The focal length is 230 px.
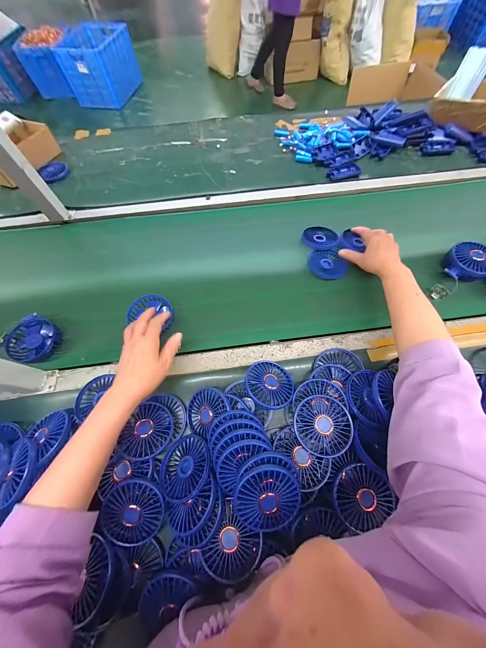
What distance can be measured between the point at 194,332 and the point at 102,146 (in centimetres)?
71.3

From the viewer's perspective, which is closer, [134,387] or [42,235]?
[134,387]

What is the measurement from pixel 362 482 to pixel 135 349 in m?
0.388

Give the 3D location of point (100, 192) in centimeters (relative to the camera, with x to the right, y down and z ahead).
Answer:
(-39.8, -36.7, 64.8)

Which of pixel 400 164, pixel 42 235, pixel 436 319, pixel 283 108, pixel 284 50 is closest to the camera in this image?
pixel 436 319

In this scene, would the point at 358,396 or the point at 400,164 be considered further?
the point at 400,164

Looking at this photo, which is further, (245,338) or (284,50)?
(284,50)

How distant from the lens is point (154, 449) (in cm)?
36.4

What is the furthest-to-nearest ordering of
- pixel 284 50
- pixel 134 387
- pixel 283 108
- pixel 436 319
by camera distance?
pixel 283 108 → pixel 284 50 → pixel 436 319 → pixel 134 387

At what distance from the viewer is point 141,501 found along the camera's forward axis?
1.099ft

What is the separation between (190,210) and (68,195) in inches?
13.14

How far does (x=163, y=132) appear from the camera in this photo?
2.572 ft

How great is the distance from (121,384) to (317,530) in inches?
13.52

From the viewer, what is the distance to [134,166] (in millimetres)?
690

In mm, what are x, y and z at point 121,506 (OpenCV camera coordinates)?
(-171, 257, 327)

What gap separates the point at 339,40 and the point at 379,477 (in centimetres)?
290.3

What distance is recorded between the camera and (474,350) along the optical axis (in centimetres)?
44.7

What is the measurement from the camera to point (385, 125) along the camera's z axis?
2.256ft

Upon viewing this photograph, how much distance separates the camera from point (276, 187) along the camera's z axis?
2.158ft

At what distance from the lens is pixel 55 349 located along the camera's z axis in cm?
46.0

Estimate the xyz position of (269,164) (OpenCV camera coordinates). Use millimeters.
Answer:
(78, -467, 682)

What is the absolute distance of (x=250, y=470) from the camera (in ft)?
1.014

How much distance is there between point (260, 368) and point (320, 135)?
0.710 metres
